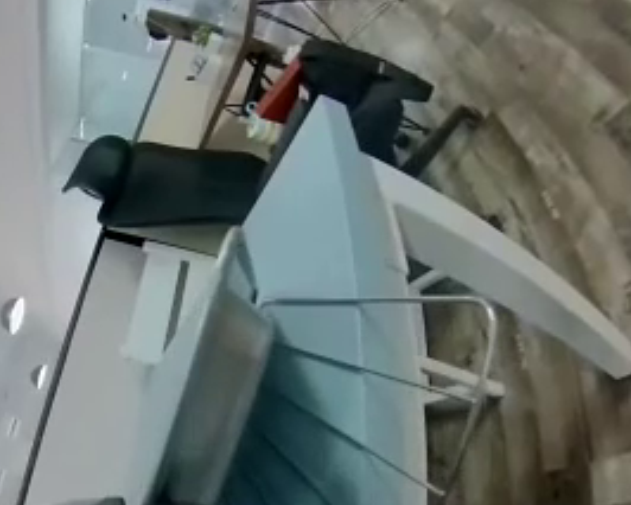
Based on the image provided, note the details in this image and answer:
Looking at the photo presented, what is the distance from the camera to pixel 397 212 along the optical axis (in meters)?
0.327

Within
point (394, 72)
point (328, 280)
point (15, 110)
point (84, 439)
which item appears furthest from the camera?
point (15, 110)

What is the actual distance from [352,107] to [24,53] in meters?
3.051

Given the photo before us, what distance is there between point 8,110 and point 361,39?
119.24 inches

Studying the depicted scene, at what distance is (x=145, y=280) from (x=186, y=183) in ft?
1.114

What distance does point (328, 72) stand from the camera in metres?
0.891

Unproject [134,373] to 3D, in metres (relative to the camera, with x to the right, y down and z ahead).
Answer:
(-0.455, 0.313, 0.813)

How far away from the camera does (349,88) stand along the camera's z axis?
0.903 m

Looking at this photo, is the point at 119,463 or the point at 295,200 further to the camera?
the point at 119,463

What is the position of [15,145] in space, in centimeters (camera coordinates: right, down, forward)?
(-281.2, -126.8, 274.7)

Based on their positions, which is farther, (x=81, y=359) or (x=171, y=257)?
(x=171, y=257)

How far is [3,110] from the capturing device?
2.478m

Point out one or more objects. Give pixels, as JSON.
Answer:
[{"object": "tray", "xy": [200, 394]}]

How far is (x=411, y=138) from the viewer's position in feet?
4.558

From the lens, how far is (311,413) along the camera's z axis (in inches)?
7.19

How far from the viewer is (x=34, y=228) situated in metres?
3.455

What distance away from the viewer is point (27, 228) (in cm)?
340.2

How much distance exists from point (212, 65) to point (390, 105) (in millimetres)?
910
